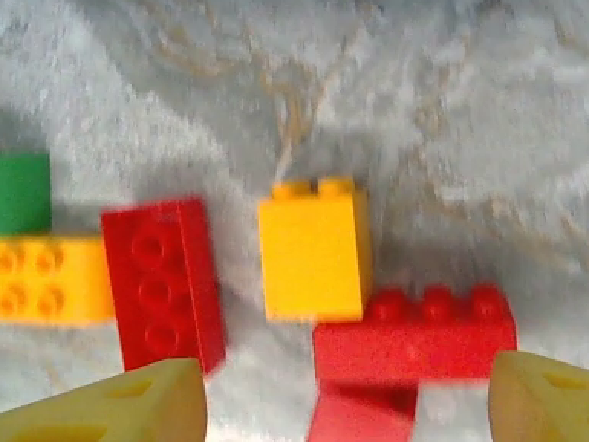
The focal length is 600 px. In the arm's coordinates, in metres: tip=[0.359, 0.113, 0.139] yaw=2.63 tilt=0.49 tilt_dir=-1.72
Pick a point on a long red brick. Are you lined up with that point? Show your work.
Long red brick: pixel (415, 334)
Spot straight below the gripper: (410, 262)
Offset right in the picture ~ 0.003 m
Offset up in the picture ~ -0.018 m
Picture right, in the arm's axes = (cos(yaw), sin(yaw)) = (cos(2.63), sin(2.63)) = (-0.872, 0.490)
Picture up, in the arm's axes = (-sin(yaw), cos(yaw)) = (-0.490, -0.872)
Move = offset right * picture right + offset up * picture up = 0.003 * (-0.872, 0.490) + (-0.018) * (-0.490, -0.872) = (0.006, 0.017) m
New position = tip + move = (0.359, 0.113) + (0.006, 0.017) = (0.365, 0.130) m
Length of the move = sqrt(0.006**2 + 0.017**2) = 0.018 m
Lined up (within 0.02 m)? 0.018 < 0.02, so yes
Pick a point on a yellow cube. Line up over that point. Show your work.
Yellow cube: pixel (315, 248)
Spot straight below the gripper: (410, 262)
Offset right in the picture ~ -0.028 m
Offset up in the picture ~ 0.009 m
Picture right, in the arm's axes = (cos(yaw), sin(yaw)) = (cos(2.63), sin(2.63)) = (-0.872, 0.490)
Picture up, in the arm's axes = (-sin(yaw), cos(yaw)) = (-0.490, -0.872)
Move = offset right * picture right + offset up * picture up = -0.028 * (-0.872, 0.490) + 0.009 * (-0.490, -0.872) = (0.020, -0.022) m
New position = tip + move = (0.359, 0.113) + (0.020, -0.022) = (0.379, 0.091) m
Length of the move = sqrt(0.020**2 + (-0.022)**2) = 0.030 m
Lined up before the move (within 0.02 m)? 0.030 >= 0.02, so no
